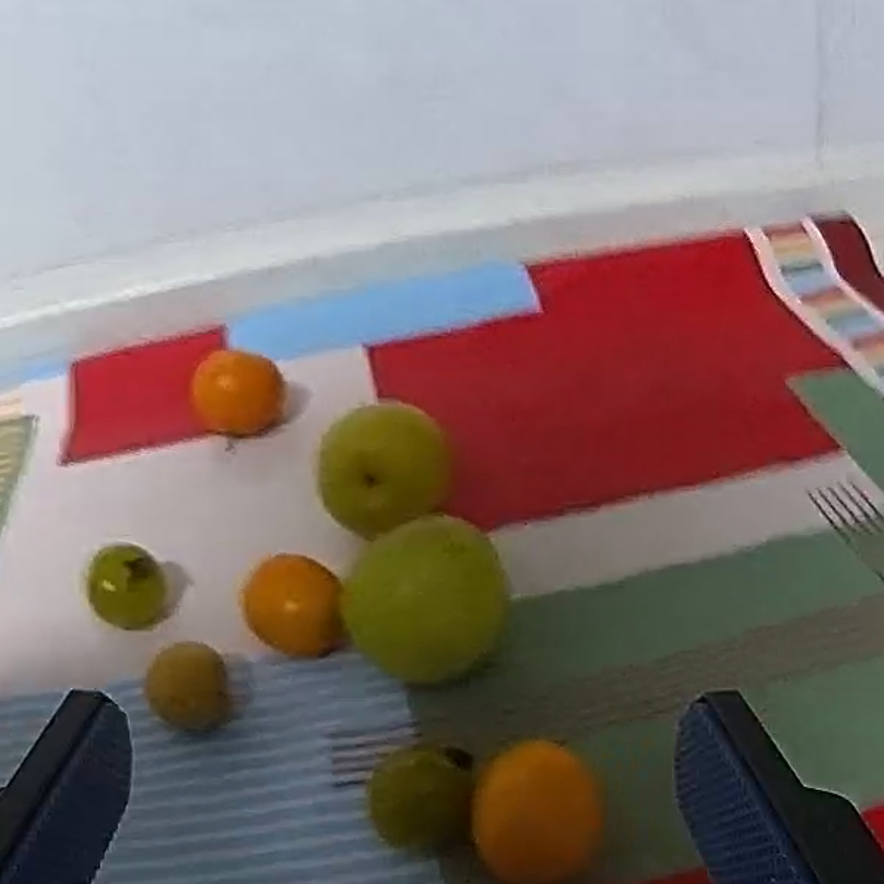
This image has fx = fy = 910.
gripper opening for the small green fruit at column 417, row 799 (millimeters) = 26
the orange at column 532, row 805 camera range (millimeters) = 202
